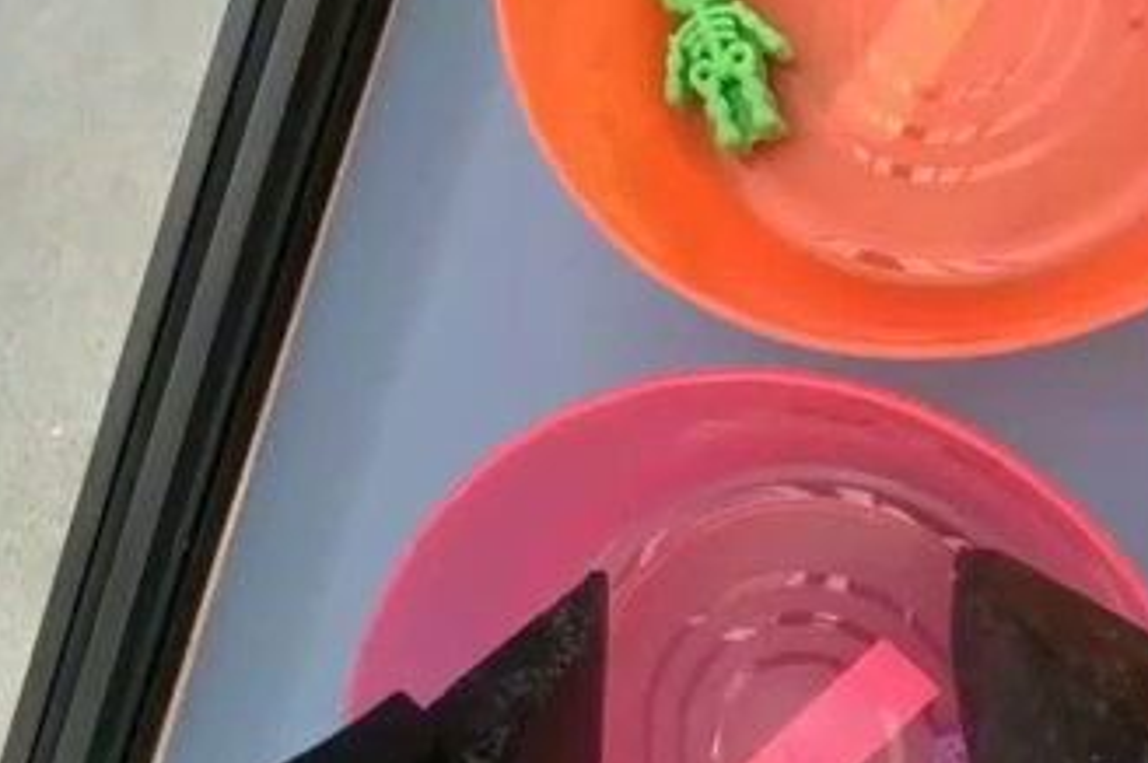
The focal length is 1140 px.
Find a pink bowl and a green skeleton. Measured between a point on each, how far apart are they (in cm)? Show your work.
Pink bowl: at (775, 495), depth: about 17.5 cm
Green skeleton: at (722, 47), depth: about 17.9 cm
Offset across the image: about 7.1 cm
Depth offset = 17.9 - 17.5 = 0.4 cm
Straight-line distance = sqrt(offset across the image^2 + depth offset^2) = sqrt(7.1^2 + 0.4^2) = 7.1 cm
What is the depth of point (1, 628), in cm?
134.3
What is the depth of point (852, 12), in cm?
18.2
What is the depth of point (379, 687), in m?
0.165
